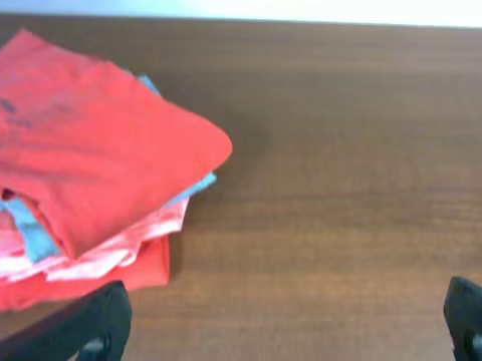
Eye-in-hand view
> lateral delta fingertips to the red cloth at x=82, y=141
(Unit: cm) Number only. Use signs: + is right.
-16.8
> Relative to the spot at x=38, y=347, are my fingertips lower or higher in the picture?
higher
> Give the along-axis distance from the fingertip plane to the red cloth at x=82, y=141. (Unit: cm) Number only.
17.8
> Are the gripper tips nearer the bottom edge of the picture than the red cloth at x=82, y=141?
yes
